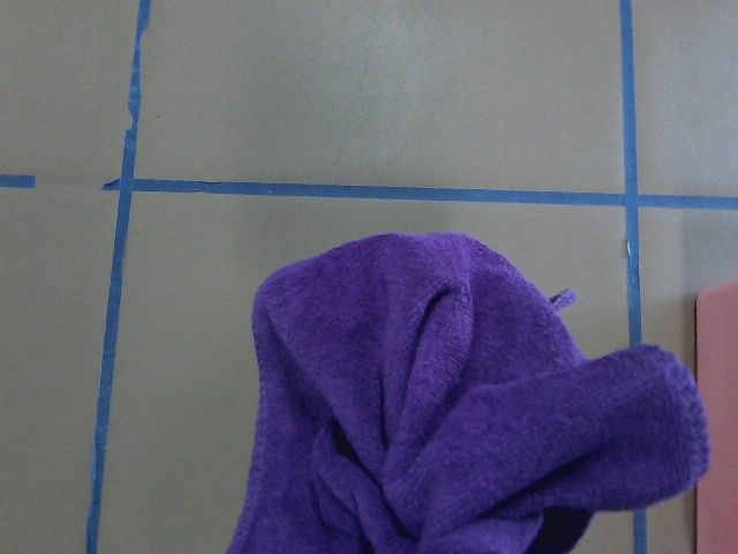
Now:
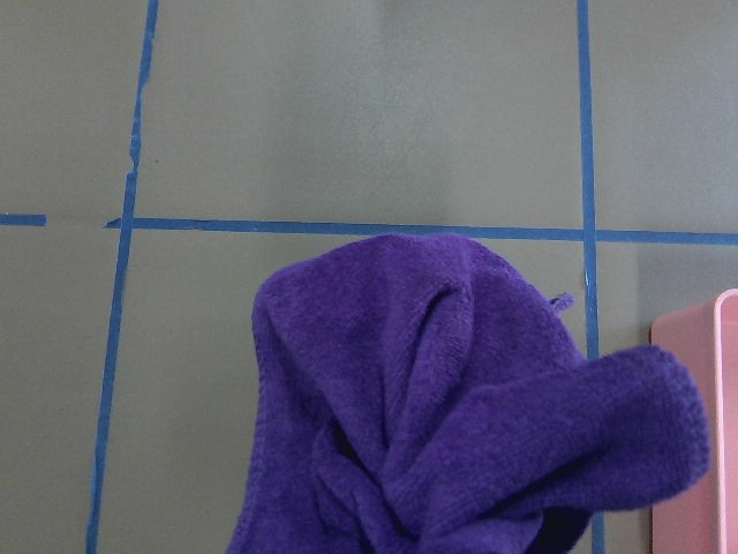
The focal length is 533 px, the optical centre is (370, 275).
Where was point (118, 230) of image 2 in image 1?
[116, 192]
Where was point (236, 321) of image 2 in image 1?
[249, 293]
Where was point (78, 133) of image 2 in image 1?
[70, 85]
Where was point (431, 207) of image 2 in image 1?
[461, 168]
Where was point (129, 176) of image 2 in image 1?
[128, 132]
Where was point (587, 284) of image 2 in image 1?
[629, 253]
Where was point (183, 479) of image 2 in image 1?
[193, 464]
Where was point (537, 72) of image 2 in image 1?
[575, 22]
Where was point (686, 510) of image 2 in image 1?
out of view
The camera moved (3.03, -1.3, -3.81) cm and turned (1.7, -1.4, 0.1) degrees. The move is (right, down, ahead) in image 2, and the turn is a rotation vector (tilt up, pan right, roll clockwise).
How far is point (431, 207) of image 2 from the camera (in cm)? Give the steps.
In image 1: (461, 168)
Lens distortion: small
With the camera's turn undone = (461, 168) rotated by (-1.7, 1.4, -0.1) degrees = (474, 184)
Disparity in x = 474 - 431 = 43 px
Pixels from centre = 474 - 370 = 104 px
Depth = (focal length * move right - pixels from centre * move ahead) / disparity = (533 * 3.03 - 104 * (-3.81)) / 43 = (1614.99 - (-396.24)) / 43 = 2011.23 / 43 = 46.8 cm
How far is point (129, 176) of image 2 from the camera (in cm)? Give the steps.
In image 1: (128, 132)
Lens distortion: small
With the camera's turn undone = (128, 132) rotated by (-1.7, 1.4, -0.1) degrees = (145, 151)
Disparity in y = 151 - 176 = -25 px
Pixels from centre = 151 - 275 = -124 px
Depth = (focal length * move down - pixels from centre * move ahead) / disparity = (533 * (-1.3) - (-124) * (-3.81)) / (-25) = (-692.9 - 472.44) / (-25) = -1165.34 / (-25) = 46.6 cm
